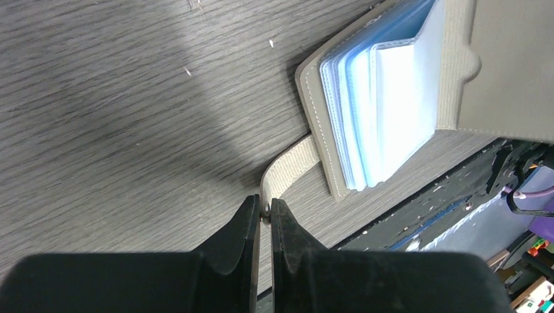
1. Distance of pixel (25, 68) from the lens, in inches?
3.4 in.
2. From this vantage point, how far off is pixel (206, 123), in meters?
0.126 m.
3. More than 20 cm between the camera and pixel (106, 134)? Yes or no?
No.
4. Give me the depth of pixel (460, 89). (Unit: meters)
0.195 m.
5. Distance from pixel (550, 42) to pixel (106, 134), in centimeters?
20.0 cm.
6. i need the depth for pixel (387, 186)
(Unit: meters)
0.239 m.
